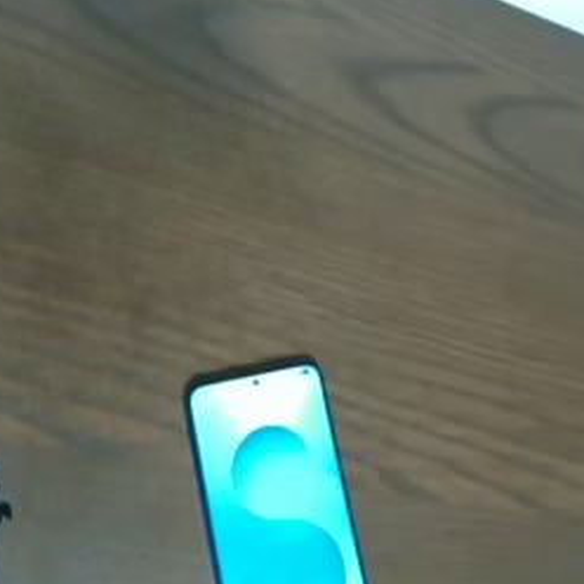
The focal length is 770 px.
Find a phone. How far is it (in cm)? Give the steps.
Pixel: (290, 578)
Opposite edges: (207, 522), (346, 495)
Size in the image = sqrt((346 - 207)^2 + (522 - 495)^2) = 142 px
Real size: about 7.3 cm
Distance from the camera = focal length * real size / size in the image = 770 * 7.3 / 142 = 39.6 cm
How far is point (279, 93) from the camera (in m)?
0.463
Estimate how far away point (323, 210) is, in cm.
45.2
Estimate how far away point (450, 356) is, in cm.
45.7
